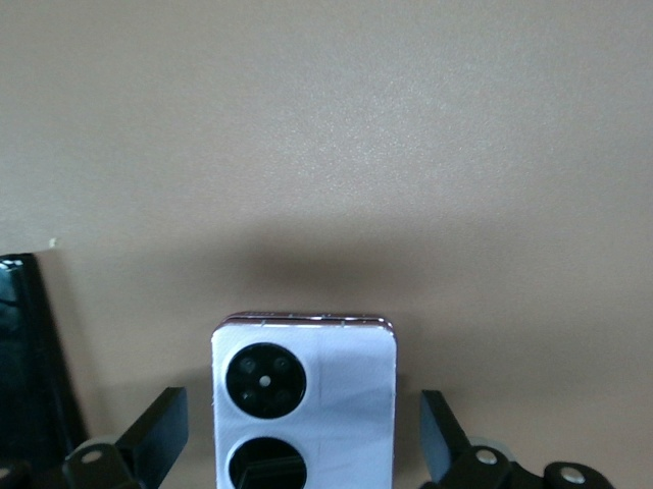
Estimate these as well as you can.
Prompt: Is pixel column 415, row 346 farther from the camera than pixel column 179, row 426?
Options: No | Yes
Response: Yes

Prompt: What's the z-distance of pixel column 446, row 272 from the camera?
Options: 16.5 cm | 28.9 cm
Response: 16.5 cm

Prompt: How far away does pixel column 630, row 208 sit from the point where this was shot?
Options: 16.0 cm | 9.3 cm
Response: 16.0 cm

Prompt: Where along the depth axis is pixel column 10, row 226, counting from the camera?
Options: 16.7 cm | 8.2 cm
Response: 16.7 cm

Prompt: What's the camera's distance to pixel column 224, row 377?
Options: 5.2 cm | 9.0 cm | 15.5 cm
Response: 15.5 cm

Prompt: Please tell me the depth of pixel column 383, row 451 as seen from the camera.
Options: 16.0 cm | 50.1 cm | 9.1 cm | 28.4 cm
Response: 16.0 cm

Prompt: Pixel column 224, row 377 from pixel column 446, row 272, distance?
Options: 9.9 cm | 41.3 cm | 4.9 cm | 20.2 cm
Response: 9.9 cm

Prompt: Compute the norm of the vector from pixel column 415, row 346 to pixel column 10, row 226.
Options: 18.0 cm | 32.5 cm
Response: 18.0 cm

